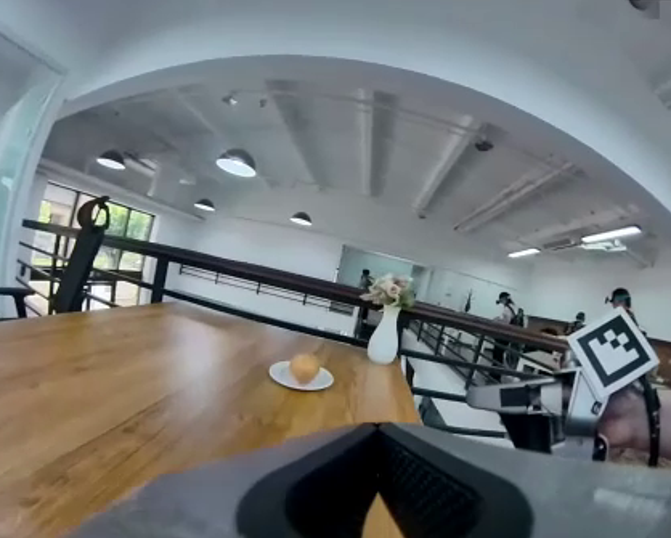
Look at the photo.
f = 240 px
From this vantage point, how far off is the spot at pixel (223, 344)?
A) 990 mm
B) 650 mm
B

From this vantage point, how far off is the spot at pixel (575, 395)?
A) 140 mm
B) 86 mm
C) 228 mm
A

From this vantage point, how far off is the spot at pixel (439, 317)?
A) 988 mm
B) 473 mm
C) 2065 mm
A

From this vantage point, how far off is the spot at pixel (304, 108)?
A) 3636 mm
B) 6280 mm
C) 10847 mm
A

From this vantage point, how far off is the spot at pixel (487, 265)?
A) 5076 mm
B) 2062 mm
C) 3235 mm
A

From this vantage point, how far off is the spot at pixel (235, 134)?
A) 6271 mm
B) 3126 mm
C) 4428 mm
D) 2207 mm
C

